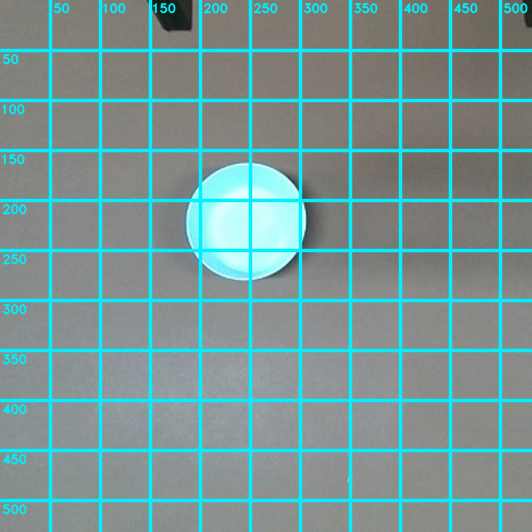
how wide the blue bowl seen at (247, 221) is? approximately 12.2 cm
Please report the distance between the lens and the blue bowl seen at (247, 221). approximately 59.1 cm
